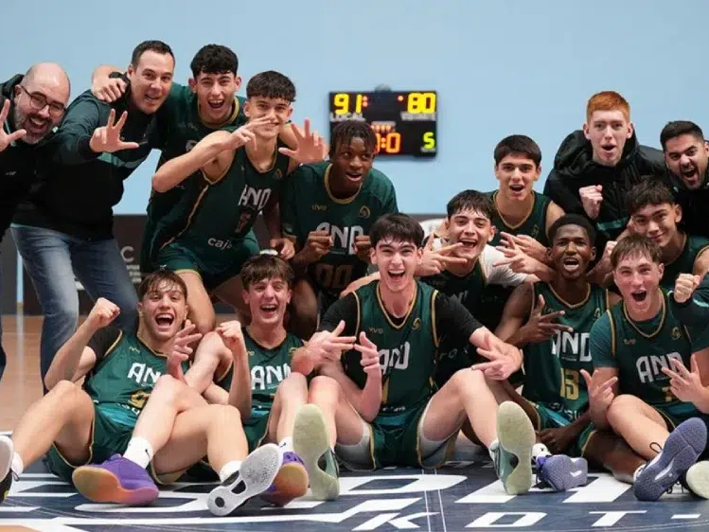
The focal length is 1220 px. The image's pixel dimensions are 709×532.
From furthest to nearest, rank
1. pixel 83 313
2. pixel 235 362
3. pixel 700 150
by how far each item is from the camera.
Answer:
pixel 83 313
pixel 700 150
pixel 235 362

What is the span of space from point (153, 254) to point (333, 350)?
1607 mm

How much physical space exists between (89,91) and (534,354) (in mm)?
2565

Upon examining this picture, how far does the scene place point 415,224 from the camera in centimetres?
537

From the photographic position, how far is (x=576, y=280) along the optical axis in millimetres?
5814

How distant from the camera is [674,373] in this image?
16.7ft

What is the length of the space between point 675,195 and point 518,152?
82cm

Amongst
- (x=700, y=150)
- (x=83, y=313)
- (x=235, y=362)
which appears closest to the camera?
(x=235, y=362)

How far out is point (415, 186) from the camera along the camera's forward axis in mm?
13425

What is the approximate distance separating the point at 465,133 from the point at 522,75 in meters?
0.89

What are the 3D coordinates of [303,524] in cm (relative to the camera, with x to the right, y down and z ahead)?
(-18, 93, 441)

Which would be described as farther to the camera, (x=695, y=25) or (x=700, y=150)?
(x=695, y=25)

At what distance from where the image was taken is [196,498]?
4.91 metres

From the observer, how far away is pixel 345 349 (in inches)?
202

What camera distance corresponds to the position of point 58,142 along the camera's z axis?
551cm

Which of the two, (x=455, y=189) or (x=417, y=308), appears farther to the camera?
(x=455, y=189)

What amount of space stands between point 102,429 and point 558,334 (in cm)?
214

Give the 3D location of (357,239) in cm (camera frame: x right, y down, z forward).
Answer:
(1, -14, 616)

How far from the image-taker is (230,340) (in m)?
4.99

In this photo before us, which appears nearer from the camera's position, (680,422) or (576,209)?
(680,422)

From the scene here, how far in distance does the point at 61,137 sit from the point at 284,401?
1.58 m

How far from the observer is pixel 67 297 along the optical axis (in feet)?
19.6

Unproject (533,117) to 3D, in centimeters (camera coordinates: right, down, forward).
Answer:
(195, -161, 1327)
